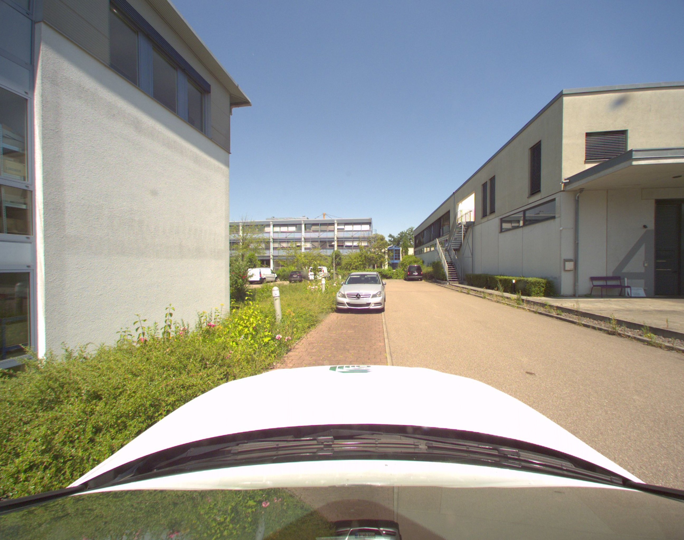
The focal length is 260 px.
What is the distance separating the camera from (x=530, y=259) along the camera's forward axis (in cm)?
1390

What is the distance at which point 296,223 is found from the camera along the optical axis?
153 ft

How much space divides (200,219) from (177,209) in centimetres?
98

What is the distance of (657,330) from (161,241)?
12.5 metres

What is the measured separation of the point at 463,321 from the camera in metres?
7.56

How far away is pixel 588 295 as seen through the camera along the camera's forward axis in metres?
11.3

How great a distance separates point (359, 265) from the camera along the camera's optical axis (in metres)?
34.8

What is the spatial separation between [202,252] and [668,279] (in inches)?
769

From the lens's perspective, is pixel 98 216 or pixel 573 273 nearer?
pixel 98 216

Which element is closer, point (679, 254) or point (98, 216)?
point (98, 216)

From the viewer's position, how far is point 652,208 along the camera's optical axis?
11088 millimetres

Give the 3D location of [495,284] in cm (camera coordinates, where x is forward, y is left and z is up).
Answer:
(1524, -888, -94)

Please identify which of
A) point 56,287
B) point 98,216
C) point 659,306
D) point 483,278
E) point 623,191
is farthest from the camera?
point 483,278

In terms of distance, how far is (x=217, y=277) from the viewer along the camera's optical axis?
983 centimetres

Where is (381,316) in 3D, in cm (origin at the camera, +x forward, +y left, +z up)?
(823, -113, -153)

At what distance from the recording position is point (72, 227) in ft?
17.6

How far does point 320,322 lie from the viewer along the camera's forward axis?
290 inches

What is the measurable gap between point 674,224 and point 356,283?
14.3 meters

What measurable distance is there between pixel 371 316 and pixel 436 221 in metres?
31.9

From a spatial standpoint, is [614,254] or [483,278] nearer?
[614,254]

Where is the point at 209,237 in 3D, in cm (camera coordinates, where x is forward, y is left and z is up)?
(944, 506, 112)

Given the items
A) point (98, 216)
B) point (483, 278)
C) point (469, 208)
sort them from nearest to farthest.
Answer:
1. point (98, 216)
2. point (483, 278)
3. point (469, 208)

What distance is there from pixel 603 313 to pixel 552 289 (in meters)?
4.59
